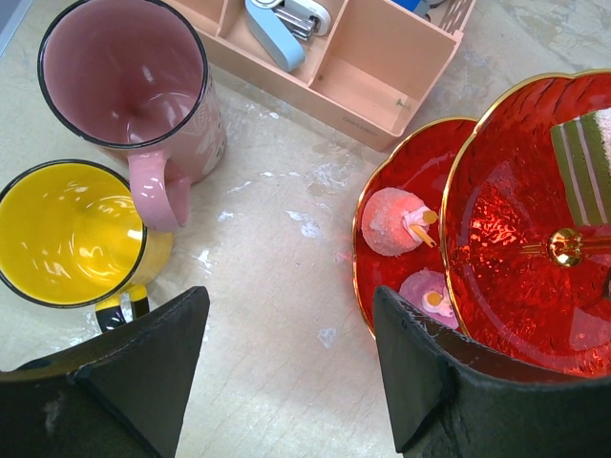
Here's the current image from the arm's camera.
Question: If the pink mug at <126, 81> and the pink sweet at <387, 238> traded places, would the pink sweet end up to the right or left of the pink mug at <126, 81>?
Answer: left

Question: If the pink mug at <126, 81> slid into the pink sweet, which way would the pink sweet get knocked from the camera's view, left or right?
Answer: right

